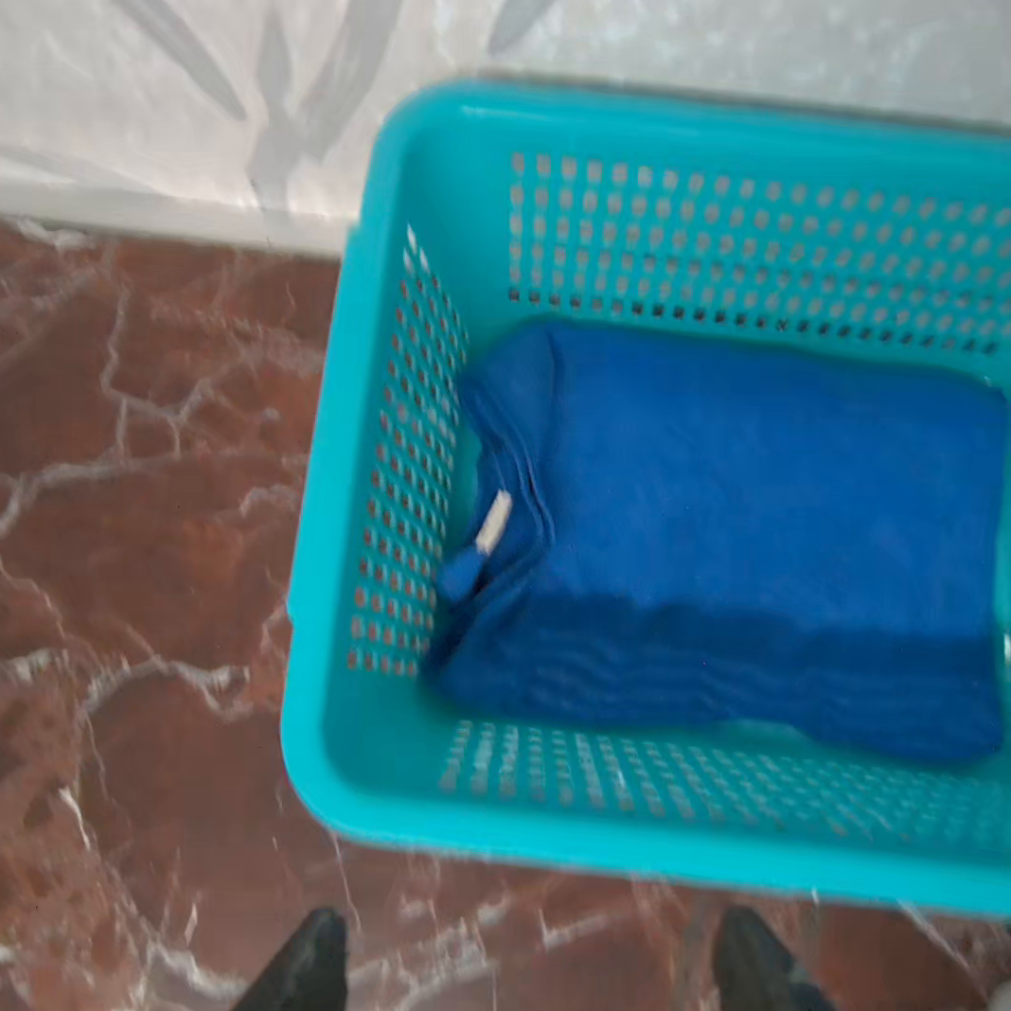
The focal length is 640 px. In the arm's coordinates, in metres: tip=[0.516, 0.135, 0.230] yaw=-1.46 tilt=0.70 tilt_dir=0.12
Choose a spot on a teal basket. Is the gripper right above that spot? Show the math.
Teal basket: at (818, 872)
Spot straight below the gripper: (520, 826)
Error right in the picture ≈ 0.094 m
Error up in the picture ≈ -0.014 m
Picture right, in the arm's axes = (cos(yaw), sin(yaw)) = (cos(-1.46), sin(-1.46)) = (0.111, -0.994)
Picture up, in the arm's axes = (-sin(yaw), cos(yaw)) = (0.994, 0.111)
Move = error right × picture right + error up × picture up = 0.094 × (0.111, -0.994) + (-0.014) × (0.994, 0.111) = (-0.003, -0.095) m
Target = tip + move = (0.516, 0.135) + (-0.003, -0.095) = (0.513, 0.040) m
Length of the move = √((-0.003)² + (-0.095)²) = 0.095 m
Lined up (within 0.02 m)? 0.095 ≥ 0.02, so no
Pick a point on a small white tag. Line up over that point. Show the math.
Small white tag: at (491, 519)
Spot straight below the gripper: (520, 826)
Error right in the picture ≈ -0.012 m
Error up in the picture ≈ 0.112 m
Picture right, in the arm's axes = (cos(yaw), sin(yaw)) = (cos(-1.46), sin(-1.46)) = (0.111, -0.994)
Picture up, in the arm's axes = (-sin(yaw), cos(yaw)) = (0.994, 0.111)
Move = error right × picture right + error up × picture up = -0.012 × (0.111, -0.994) + 0.112 × (0.994, 0.111) = (0.110, 0.024) m
Target = tip + move = (0.516, 0.135) + (0.110, 0.024) = (0.626, 0.159) m
Length of the move = √(0.110² + 0.024²) = 0.113 m
Lined up to begin with (within 0.02 m)? 0.113 ≥ 0.02, so no
